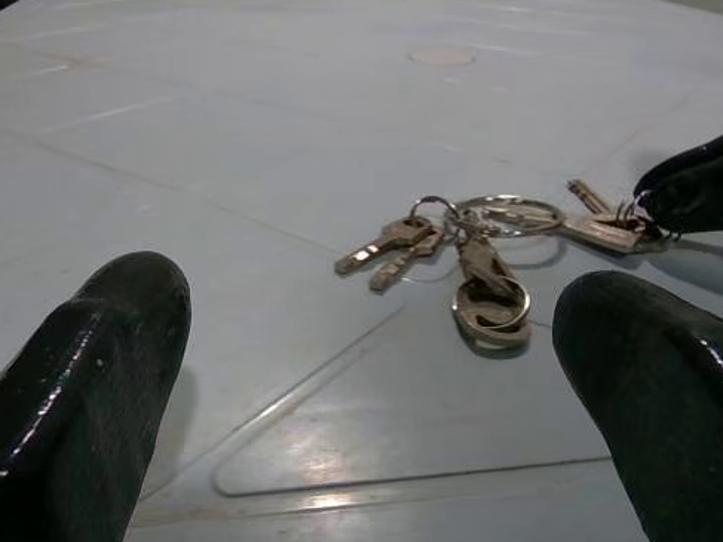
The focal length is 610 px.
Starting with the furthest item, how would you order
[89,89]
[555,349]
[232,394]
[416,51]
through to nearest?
[416,51], [89,89], [232,394], [555,349]

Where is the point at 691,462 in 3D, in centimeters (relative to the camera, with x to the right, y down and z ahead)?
(3.8, 2.2, 7.3)

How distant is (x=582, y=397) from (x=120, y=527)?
0.238ft

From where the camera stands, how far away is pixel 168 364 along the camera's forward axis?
0.305ft

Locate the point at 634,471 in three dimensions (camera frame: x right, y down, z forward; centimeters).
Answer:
(3.7, 2.7, 8.6)

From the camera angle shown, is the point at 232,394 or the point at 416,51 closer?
the point at 232,394

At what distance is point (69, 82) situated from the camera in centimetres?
37.4

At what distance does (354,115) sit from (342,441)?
23.2 cm

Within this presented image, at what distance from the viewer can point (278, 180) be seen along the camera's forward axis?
0.838 feet

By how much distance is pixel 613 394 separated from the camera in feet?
0.298

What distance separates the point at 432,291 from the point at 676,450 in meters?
0.114

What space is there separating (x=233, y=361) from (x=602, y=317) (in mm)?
97

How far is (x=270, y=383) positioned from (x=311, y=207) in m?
0.097

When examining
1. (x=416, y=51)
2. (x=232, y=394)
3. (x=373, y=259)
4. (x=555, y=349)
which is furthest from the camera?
(x=416, y=51)

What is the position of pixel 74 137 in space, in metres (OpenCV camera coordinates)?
(-0.144, -0.067, 0.292)

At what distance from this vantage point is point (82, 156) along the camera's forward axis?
0.272 metres

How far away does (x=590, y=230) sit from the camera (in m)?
0.219

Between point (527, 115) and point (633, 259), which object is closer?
point (633, 259)

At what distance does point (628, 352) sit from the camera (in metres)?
0.086

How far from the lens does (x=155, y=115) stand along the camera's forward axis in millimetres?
324

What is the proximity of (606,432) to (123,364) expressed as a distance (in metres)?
0.070

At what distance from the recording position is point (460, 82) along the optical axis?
1.306 feet
